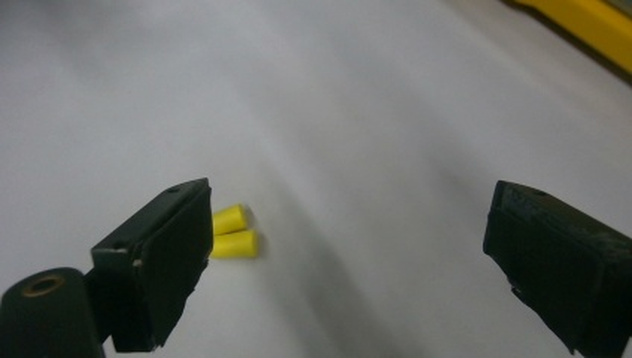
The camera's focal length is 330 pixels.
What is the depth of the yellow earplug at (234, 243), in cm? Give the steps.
True span ≈ 1.1 cm
Edges: (234, 233), (234, 257)
Span in the image = 257 − 233 = 24 px
Depth = focal length × true span ÷ span in the image = 330 × 1.1 ÷ 24 = 15.1 cm
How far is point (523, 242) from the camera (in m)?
0.080
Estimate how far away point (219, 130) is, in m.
0.184
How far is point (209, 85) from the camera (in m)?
0.195
